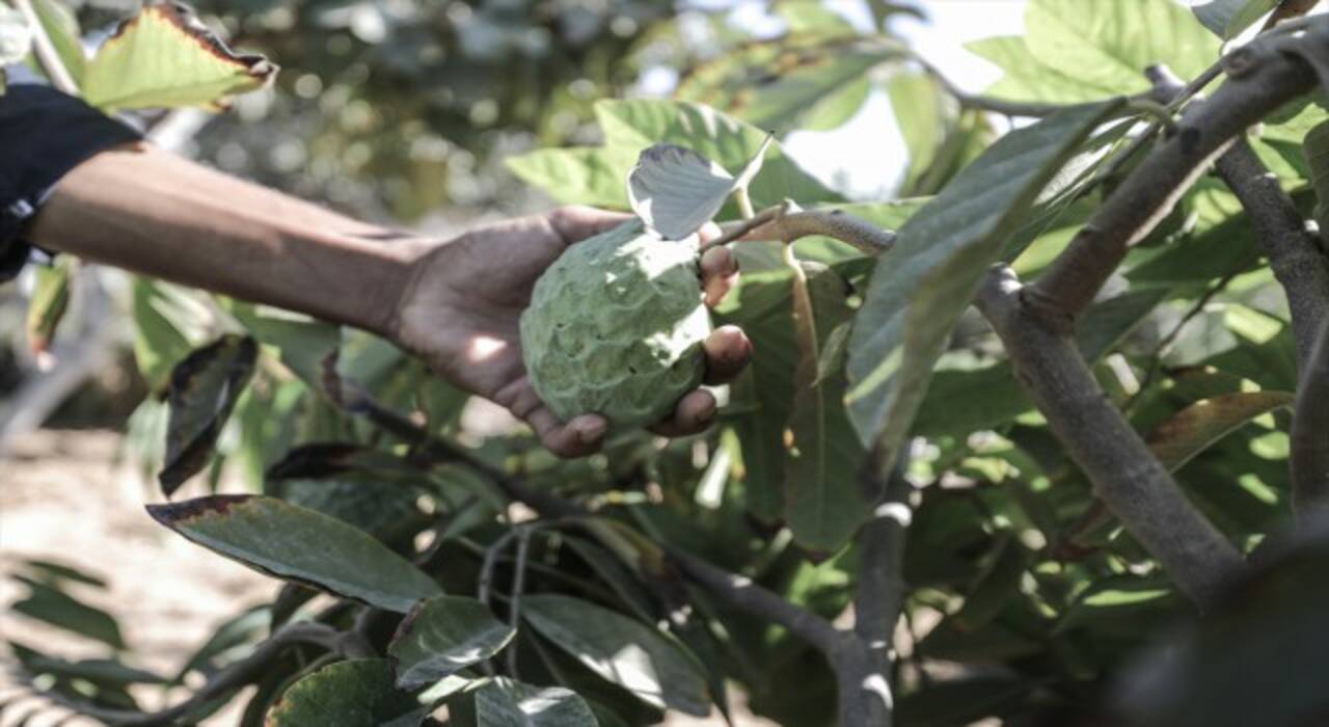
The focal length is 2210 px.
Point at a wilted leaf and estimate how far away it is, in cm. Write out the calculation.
Location: (948, 269)
Endpoints: (852, 418), (1078, 107)
Size in pixels = √((1078 − 852)² + (418 − 107)²) = 384 px
Actual size ≈ 15.4 cm
Distance = focal length × actual size ÷ size in pixels = 2210 × 15.4 ÷ 384 = 88.6 cm
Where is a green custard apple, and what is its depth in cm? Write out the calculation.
Location: (617, 327)
Endpoints: (566, 421), (662, 239)
Size in pixels = √((662 − 566)² + (421 − 239)²) = 206 px
Actual size ≈ 10.5 cm
Distance = focal length × actual size ÷ size in pixels = 2210 × 10.5 ÷ 206 = 112.6 cm
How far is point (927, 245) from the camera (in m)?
0.898
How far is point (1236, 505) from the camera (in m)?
1.263
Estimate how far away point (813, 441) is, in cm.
123.9
